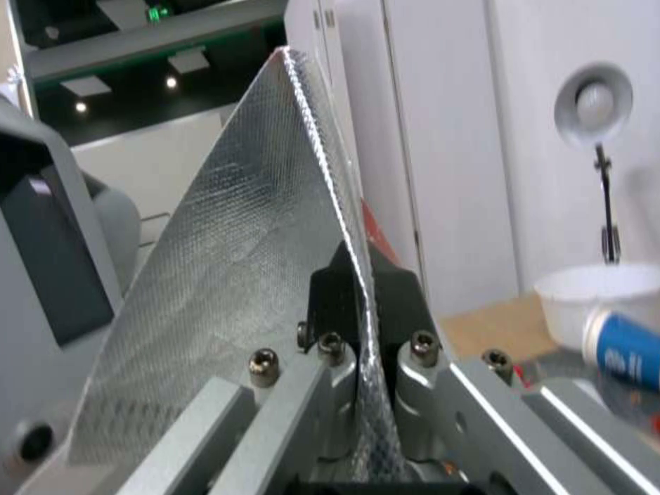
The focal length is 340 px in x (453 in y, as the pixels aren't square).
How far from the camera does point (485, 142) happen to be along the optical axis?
1373mm

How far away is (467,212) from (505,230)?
0.593 feet

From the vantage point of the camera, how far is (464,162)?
1.360 m

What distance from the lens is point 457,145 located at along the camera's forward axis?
135.3 centimetres

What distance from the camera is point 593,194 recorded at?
100.4cm

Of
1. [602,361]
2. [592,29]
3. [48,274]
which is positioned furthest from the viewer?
[592,29]

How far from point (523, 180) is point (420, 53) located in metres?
0.548

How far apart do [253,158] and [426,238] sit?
4.124 ft

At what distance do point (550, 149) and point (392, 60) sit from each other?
0.607m

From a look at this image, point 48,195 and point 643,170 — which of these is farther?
point 643,170

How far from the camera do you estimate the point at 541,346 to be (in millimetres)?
739

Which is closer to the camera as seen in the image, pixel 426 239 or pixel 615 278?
pixel 615 278

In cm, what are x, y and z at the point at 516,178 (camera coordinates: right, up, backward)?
(74.4, 20.7, -135.6)

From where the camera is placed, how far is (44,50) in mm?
2857

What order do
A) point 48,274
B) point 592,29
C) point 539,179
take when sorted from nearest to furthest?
point 48,274, point 592,29, point 539,179

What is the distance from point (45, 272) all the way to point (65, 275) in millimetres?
17

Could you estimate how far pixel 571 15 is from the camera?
3.252ft

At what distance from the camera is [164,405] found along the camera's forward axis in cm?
16.6

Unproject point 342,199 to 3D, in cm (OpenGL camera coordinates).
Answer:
(0.4, 1.3, -12.0)

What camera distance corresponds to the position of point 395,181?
4.366ft

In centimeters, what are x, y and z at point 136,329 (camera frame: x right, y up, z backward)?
(-9.3, -3.0, -16.3)

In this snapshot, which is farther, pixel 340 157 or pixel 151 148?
pixel 151 148

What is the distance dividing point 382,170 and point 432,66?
372mm
